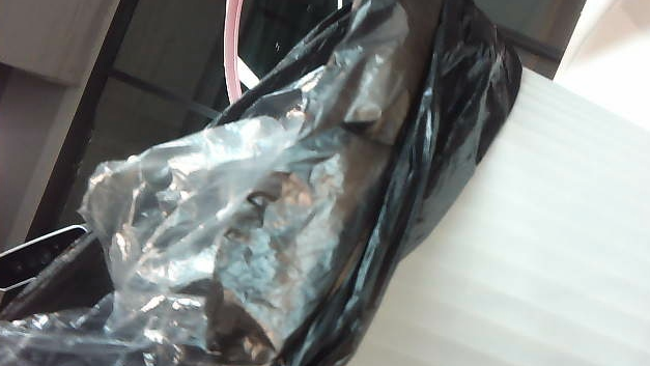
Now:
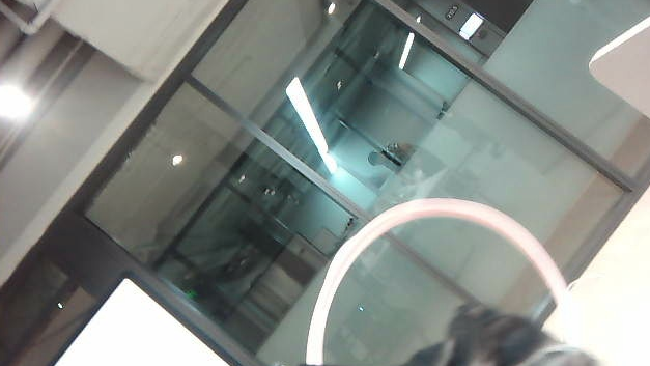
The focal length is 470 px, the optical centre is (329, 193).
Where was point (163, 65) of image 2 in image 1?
[81, 65]
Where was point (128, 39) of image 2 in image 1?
[35, 47]
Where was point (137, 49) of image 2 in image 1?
[48, 54]
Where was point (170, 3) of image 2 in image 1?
out of view
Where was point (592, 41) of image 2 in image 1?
out of view
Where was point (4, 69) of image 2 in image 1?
out of view
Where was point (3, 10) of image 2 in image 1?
out of view
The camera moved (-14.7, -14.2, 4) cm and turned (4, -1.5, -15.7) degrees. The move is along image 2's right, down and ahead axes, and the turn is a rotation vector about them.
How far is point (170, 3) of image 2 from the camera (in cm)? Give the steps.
In image 1: out of view, so can't triangulate
Estimated depth: about 246.6 cm
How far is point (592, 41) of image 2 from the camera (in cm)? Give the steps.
In image 1: out of view, so can't triangulate
Estimated depth: about 285.3 cm
